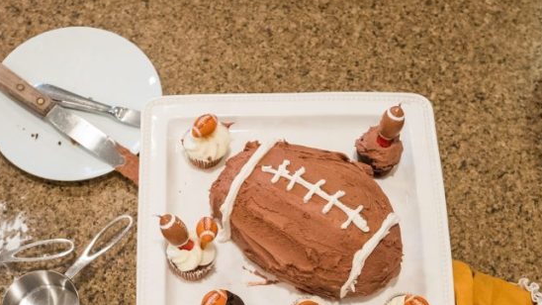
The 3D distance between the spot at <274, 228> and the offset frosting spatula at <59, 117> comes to 30 cm.
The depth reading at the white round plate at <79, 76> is 89 cm.
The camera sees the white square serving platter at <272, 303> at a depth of 77 cm.
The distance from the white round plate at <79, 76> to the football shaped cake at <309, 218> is 36 cm.
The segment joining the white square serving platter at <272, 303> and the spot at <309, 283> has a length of 5 cm.
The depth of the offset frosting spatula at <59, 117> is 85 cm.
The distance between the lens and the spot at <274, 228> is 75 cm.
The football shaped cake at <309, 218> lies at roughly 74 cm from the camera.
